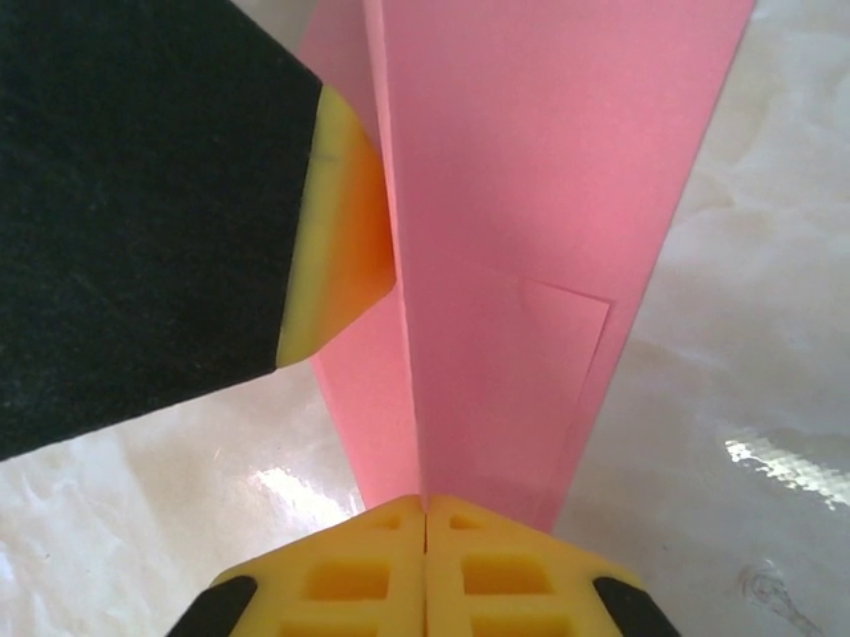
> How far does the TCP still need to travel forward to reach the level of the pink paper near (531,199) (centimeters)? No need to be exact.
Around 3 cm forward.
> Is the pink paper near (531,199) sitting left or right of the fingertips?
Pretty sure it's right.
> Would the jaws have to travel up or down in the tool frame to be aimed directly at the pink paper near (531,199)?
You'd move up.
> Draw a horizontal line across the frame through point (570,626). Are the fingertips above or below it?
In the frame, the fingertips are above point (570,626).
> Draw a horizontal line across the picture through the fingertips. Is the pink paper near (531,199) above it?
Yes.
